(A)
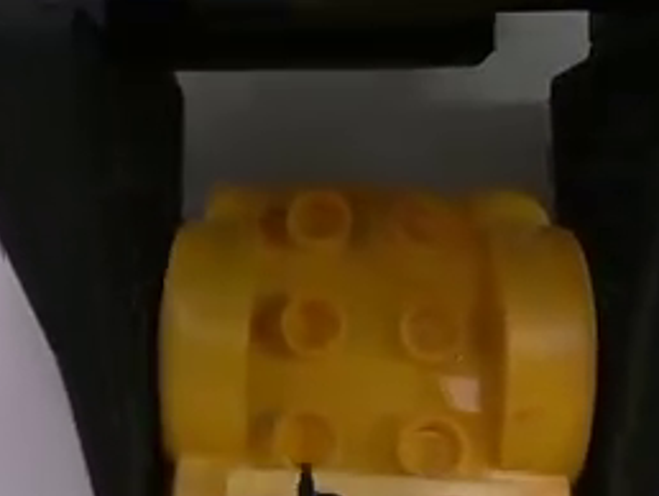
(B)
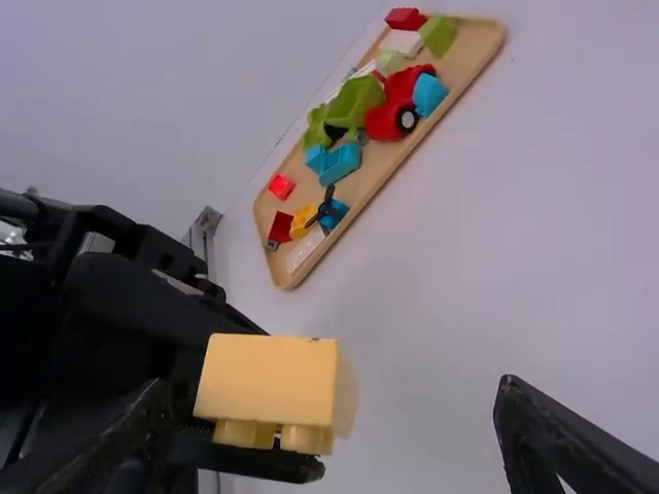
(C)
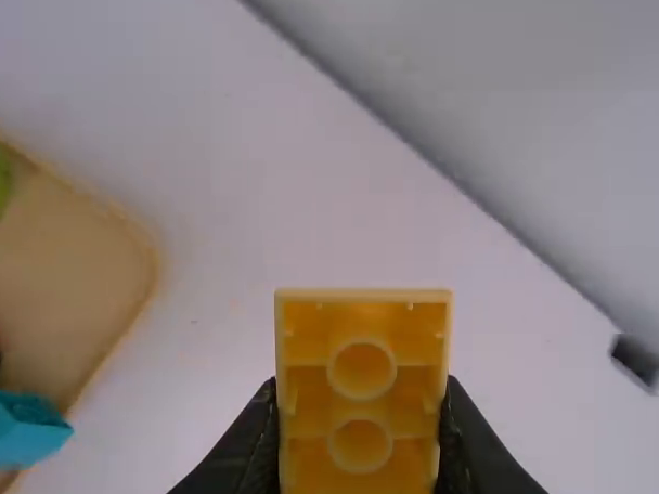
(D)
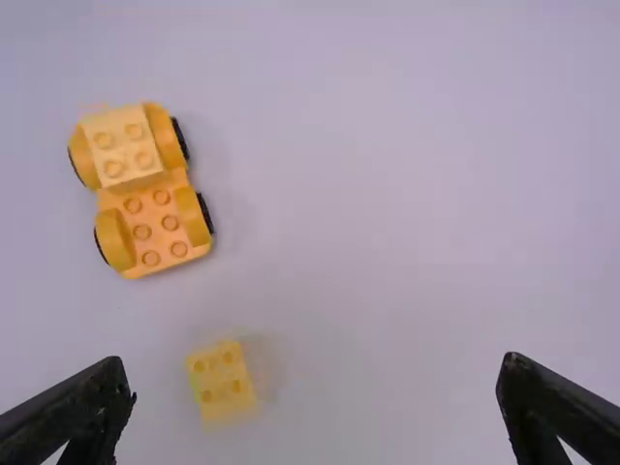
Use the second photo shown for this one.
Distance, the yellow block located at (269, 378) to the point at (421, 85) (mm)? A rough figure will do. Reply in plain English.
Straight line: 396mm.

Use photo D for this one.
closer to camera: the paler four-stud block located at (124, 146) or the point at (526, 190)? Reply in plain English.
The paler four-stud block located at (124, 146) is the nearer one.

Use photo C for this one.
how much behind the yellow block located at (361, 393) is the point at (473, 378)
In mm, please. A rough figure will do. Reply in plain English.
The point at (473, 378) is farther by 233mm.

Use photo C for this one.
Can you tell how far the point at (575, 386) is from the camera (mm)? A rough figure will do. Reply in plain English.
Depth: 342mm.

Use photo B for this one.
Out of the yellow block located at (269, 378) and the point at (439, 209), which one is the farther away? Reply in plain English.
Farther: the point at (439, 209)

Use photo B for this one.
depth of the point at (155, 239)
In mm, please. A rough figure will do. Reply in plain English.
The depth is 162mm.

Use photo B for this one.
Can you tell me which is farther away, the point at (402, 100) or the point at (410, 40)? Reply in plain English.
The point at (410, 40) is the farther one.

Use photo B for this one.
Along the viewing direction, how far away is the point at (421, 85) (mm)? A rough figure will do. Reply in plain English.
415mm or so.

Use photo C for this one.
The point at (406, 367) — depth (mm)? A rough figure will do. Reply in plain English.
It's about 79mm away.

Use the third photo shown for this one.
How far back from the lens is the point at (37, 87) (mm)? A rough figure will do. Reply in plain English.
About 240mm from the camera.

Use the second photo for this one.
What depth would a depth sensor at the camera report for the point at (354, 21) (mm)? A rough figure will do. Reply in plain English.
Roughly 704mm from the viewpoint.

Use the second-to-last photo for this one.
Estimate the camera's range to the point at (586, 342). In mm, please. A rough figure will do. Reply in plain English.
Its depth is about 351mm.

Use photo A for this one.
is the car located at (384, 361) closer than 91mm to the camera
no

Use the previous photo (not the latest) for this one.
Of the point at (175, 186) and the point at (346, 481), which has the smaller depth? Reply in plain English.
The closer one is the point at (346, 481).

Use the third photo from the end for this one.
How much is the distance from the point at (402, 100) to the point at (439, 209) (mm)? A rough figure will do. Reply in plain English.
That's roughly 148mm.

